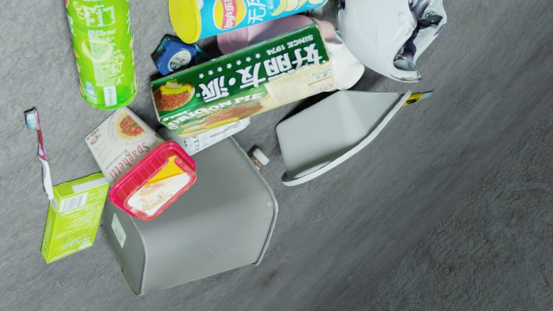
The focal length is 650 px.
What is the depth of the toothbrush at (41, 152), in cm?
86.2
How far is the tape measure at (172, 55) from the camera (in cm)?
87.6
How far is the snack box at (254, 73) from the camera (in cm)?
89.9
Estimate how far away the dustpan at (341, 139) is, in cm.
120.6
